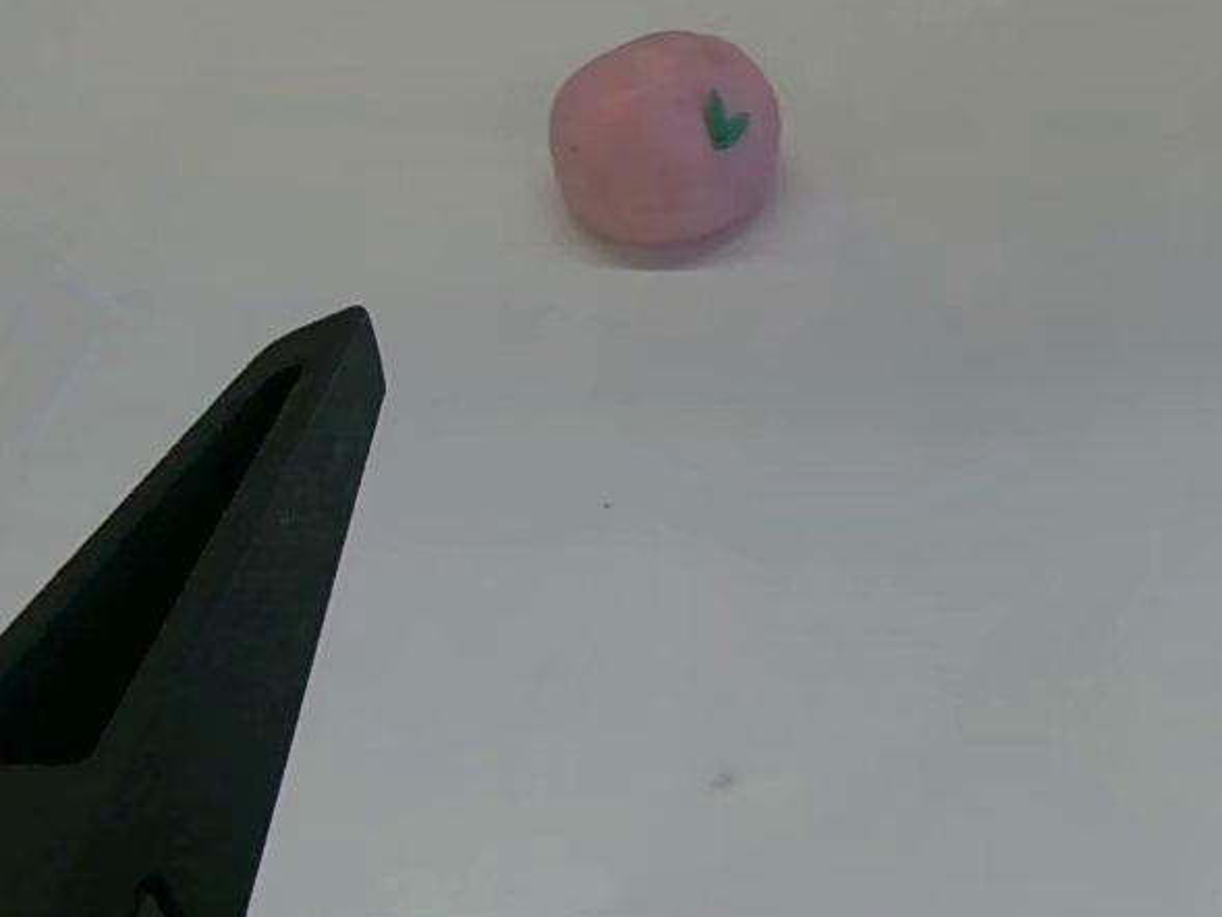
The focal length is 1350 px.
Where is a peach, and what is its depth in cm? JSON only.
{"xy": [667, 115], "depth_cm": 33.8}
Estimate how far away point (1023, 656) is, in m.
0.283
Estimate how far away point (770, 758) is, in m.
0.264
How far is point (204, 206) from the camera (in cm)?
36.7
